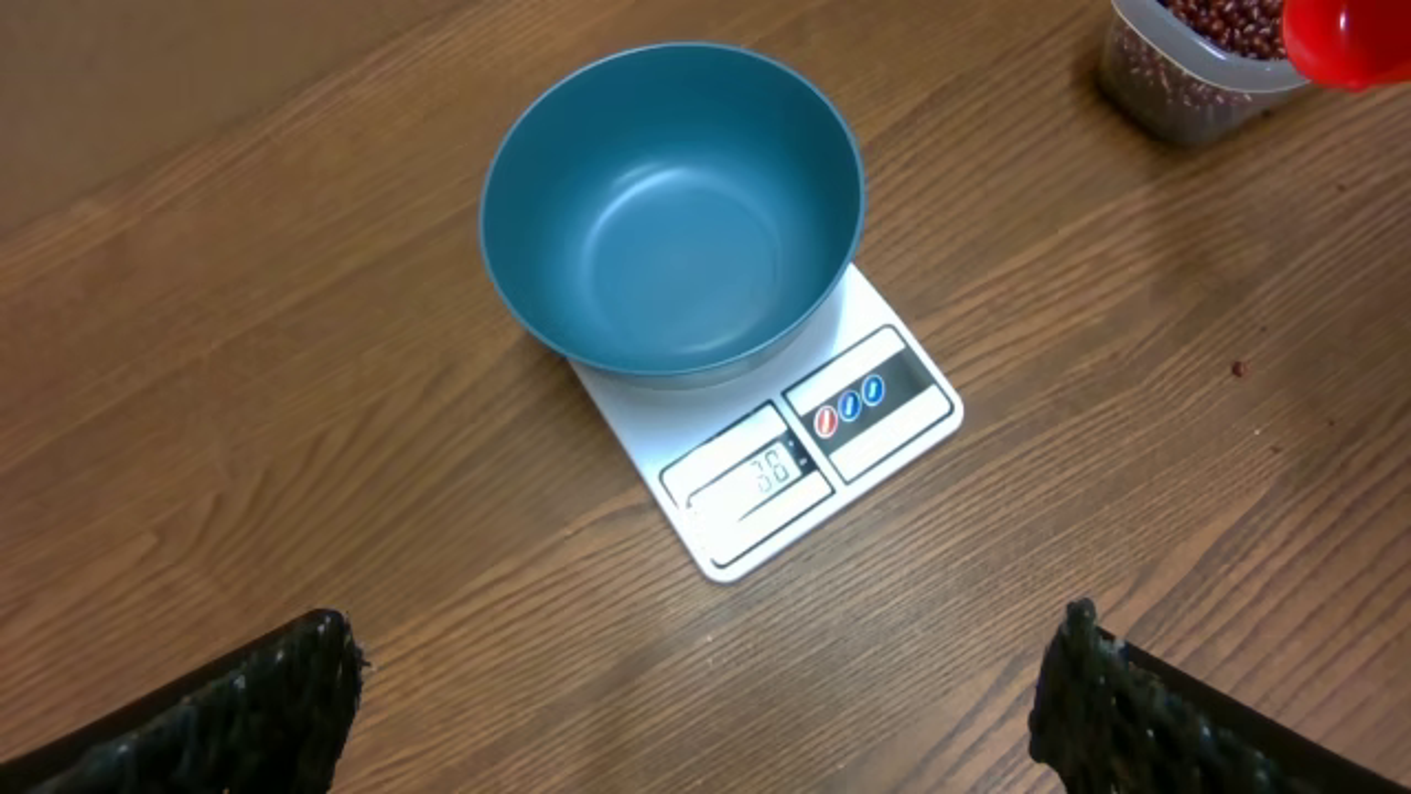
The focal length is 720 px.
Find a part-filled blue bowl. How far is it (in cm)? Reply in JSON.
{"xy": [673, 199], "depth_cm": 37.9}
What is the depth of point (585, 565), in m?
0.357
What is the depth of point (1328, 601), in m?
0.321
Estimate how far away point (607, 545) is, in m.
0.360
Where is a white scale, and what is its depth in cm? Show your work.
Position in the image: (761, 448)
Opposite edges: (643, 480), (899, 319)
Size in pixels = √((899 − 643)² + (480 − 319)²) = 302 px
Actual size ≈ 15.1 cm
Distance = focal length × actual size / size in pixels = 720 × 15.1 / 302 = 36.0 cm
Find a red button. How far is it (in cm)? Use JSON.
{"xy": [825, 420], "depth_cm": 35.2}
